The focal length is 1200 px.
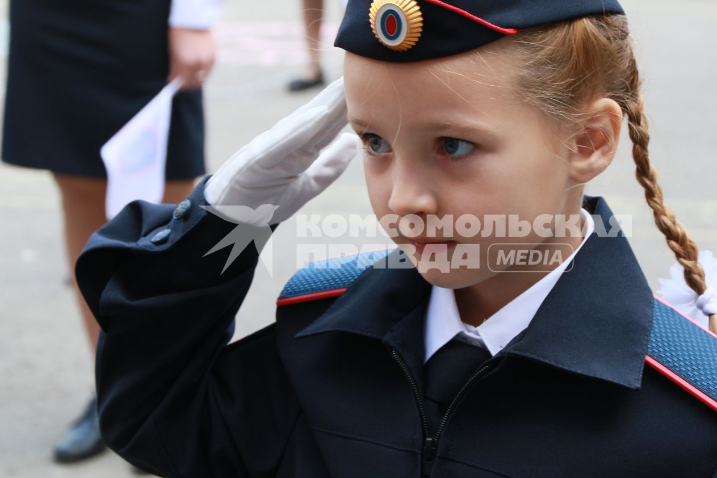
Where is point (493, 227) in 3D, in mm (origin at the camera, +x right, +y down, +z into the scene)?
(153, -13, 1358)

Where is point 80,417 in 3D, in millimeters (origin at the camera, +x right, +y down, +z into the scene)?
(-791, 508, 3468)

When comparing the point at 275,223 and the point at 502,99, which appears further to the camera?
the point at 275,223

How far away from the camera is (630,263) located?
4.87 feet

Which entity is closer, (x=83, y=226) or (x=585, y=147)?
(x=585, y=147)

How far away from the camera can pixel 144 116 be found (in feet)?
8.99

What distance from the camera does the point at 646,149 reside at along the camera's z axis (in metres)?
1.53

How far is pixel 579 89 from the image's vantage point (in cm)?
138

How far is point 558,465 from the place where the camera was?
136 centimetres

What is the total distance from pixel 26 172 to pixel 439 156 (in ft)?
15.8

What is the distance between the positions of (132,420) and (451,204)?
58cm

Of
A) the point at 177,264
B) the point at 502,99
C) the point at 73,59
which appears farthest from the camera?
the point at 73,59

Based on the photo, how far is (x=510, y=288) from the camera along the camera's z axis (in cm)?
151

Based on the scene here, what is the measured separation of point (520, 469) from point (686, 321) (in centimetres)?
29

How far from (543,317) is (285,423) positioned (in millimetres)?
415

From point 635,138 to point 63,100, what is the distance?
1.87 m

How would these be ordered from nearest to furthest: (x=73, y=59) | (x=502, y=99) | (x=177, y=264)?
(x=502, y=99) < (x=177, y=264) < (x=73, y=59)

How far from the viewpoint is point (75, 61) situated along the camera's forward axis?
2983 millimetres

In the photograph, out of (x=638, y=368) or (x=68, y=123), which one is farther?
(x=68, y=123)

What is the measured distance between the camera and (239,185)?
5.29ft

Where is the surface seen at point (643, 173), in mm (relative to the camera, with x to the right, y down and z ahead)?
(373, -86, 1562)

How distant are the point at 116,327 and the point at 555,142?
63cm

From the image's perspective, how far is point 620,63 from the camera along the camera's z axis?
56.0 inches
